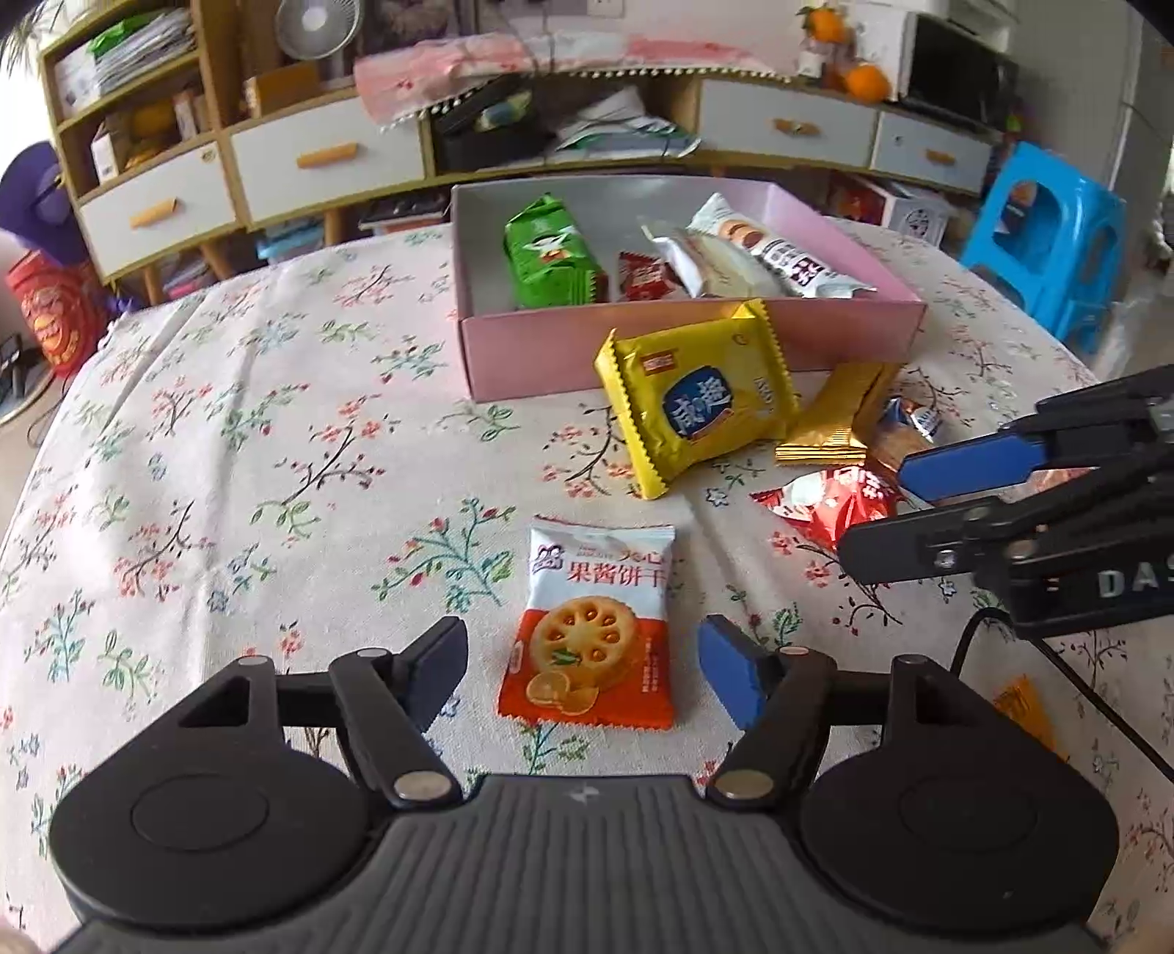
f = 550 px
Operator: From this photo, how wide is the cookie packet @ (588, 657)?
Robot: 4.5 cm.
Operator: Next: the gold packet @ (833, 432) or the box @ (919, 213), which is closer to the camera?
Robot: The gold packet.
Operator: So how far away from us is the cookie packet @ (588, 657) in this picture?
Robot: 15.4 cm.
